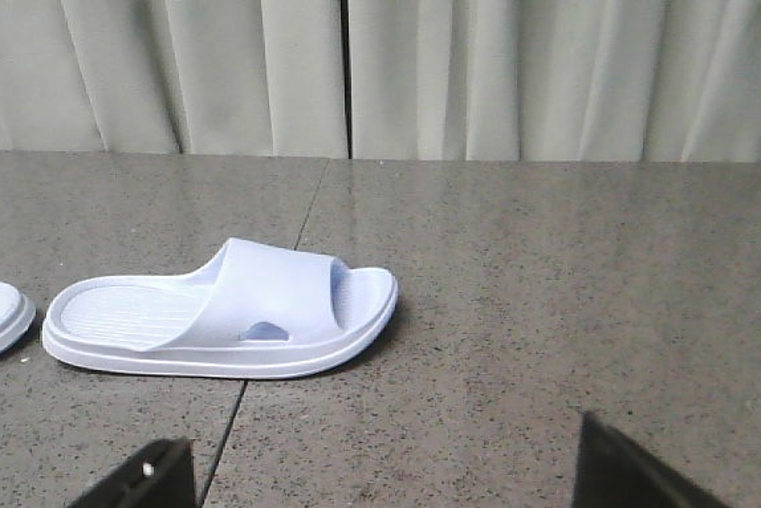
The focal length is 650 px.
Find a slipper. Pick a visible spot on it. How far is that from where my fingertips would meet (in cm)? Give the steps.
Where the fingertips would meet: at (386, 482), depth ≈ 11.7 cm
Slipper: at (263, 312), depth ≈ 41.5 cm
Forward = object depth - fingertip depth = 41.5 - 11.7 = 29.8 cm
Right of the fingertips ≈ -7.1 cm
Down from the fingertips ≈ -2.6 cm
Distance = sqrt(forward^2 + right^2 + down^2) = sqrt(29.8^2 + (-7.1)^2 + (-2.6)^2) = 30.7 cm
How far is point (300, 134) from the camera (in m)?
0.747
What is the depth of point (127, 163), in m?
0.745
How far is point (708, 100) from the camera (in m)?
0.690
